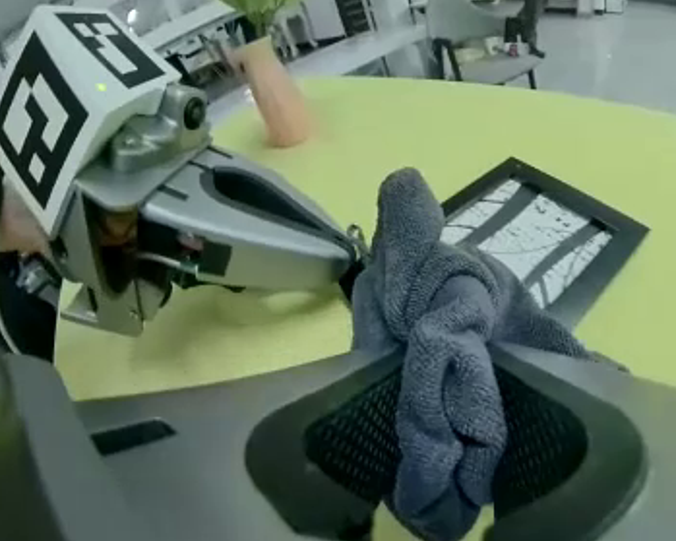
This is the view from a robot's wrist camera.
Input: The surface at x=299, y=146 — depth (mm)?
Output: 359 millimetres
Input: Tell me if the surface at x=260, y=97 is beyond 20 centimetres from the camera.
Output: yes
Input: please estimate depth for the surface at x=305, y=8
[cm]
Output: 324.4 centimetres
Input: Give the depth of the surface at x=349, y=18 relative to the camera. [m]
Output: 3.082 metres
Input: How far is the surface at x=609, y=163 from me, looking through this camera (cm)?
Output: 14.8 centimetres
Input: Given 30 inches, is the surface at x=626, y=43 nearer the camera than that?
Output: no
